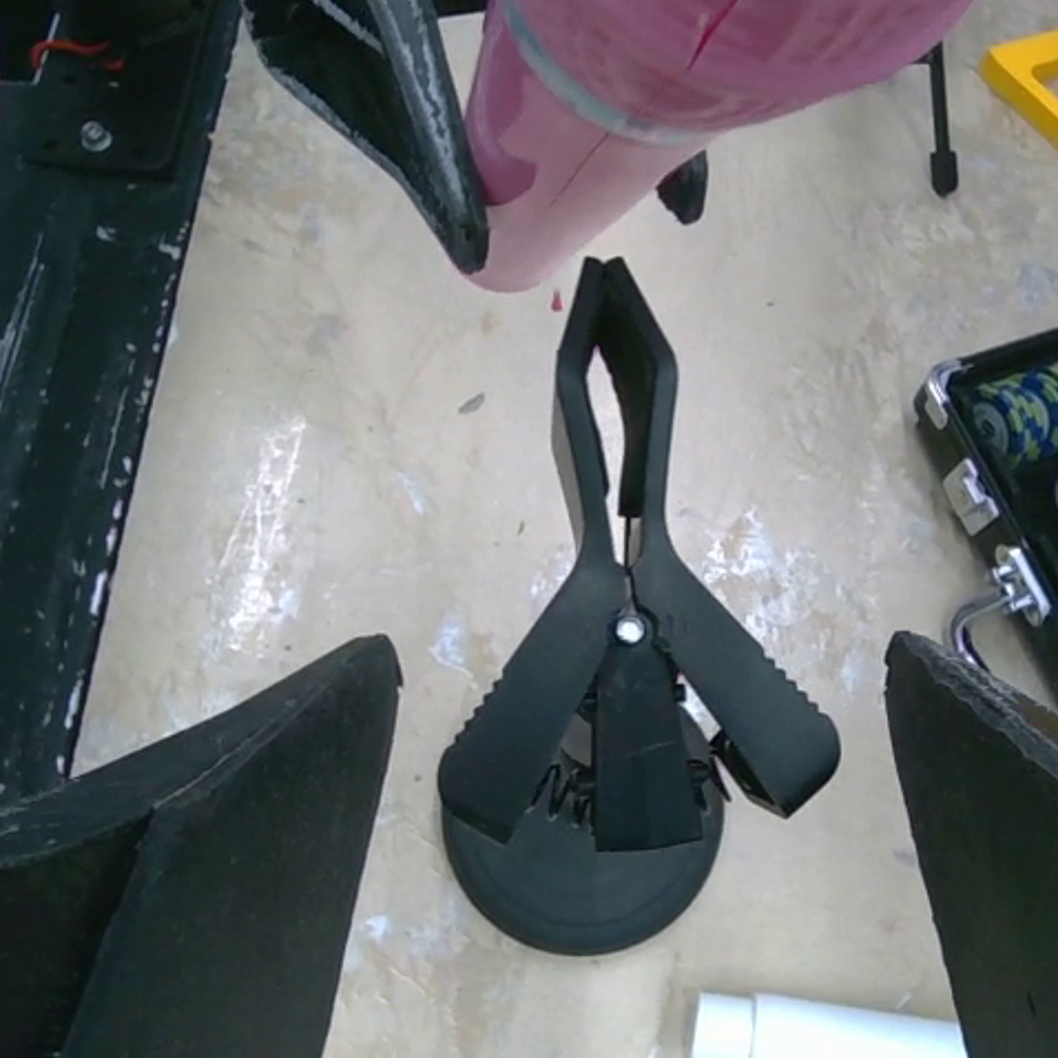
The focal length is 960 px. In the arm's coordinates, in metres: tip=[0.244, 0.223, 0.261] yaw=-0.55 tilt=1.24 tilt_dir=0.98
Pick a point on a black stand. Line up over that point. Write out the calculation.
Black stand: pixel (618, 780)
Going straight down, the gripper lands at: (634, 709)
Gap right in the image: about -0.003 m
Gap up in the image: about -0.014 m
Image right, in the arm's axes = (cos(yaw), sin(yaw)) = (cos(-0.55), sin(-0.55)) = (0.853, -0.523)
Image up, in the arm's axes = (-sin(yaw), cos(yaw)) = (0.523, 0.853)
Move = gap right * image right + gap up * image up = -0.003 * (0.853, -0.523) + (-0.014) * (0.523, 0.853) = (-0.010, -0.010) m
Target = tip + move = (0.244, 0.223) + (-0.010, -0.010) = (0.234, 0.213) m
Length of the move = sqrt((-0.010)^2 + (-0.010)^2) = 0.014 m
Lined up before the move (within 0.02 m)? 0.014 < 0.02, so yes
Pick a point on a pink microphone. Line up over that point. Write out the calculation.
Pink microphone: pixel (618, 78)
Going straight down, the gripper lands at: (634, 709)
Gap right in the image: about -0.008 m
Gap up in the image: about 0.038 m
Image right, in the arm's axes = (cos(yaw), sin(yaw)) = (cos(-0.55), sin(-0.55)) = (0.853, -0.523)
Image up, in the arm's axes = (-sin(yaw), cos(yaw)) = (0.523, 0.853)
Move = gap right * image right + gap up * image up = -0.008 * (0.853, -0.523) + 0.038 * (0.523, 0.853) = (0.013, 0.037) m
Target = tip + move = (0.244, 0.223) + (0.013, 0.037) = (0.257, 0.260) m
Length of the move = sqrt(0.013^2 + 0.037^2) = 0.039 m
Lined up before the move (within 0.02 m)? 0.039 >= 0.02, so no
